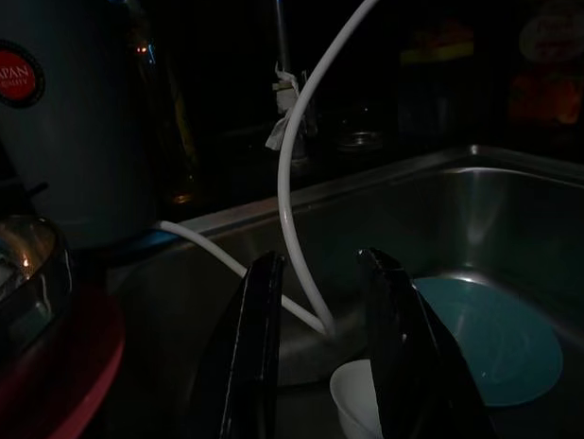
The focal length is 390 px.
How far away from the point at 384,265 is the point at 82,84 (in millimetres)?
321

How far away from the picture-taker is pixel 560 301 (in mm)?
485

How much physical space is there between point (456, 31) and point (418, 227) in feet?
0.908

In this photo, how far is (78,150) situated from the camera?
0.333m

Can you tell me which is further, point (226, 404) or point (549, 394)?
point (549, 394)

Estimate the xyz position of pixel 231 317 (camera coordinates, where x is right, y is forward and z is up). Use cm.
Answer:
(-1.2, 8.0, -2.0)

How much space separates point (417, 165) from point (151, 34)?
35.4 cm

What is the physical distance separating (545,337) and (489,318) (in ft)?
0.209

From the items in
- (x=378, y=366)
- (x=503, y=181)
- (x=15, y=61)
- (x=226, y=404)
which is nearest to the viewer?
(x=226, y=404)

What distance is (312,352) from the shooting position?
1.628 ft

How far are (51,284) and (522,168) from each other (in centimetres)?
52.5

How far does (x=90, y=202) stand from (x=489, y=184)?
476 mm

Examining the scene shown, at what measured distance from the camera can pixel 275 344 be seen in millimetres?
76

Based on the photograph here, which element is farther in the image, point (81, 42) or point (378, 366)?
point (81, 42)

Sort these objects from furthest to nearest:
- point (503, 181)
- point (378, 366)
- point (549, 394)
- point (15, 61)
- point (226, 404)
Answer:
1. point (503, 181)
2. point (549, 394)
3. point (15, 61)
4. point (378, 366)
5. point (226, 404)

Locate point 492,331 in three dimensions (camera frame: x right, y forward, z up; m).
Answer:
(0.251, 0.493, -0.140)

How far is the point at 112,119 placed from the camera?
13.66 inches

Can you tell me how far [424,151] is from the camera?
546 millimetres

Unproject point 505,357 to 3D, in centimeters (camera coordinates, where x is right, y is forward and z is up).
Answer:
(24.9, 46.0, -16.1)

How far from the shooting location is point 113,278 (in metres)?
0.375

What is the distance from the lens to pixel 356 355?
496 mm

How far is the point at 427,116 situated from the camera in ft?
1.852
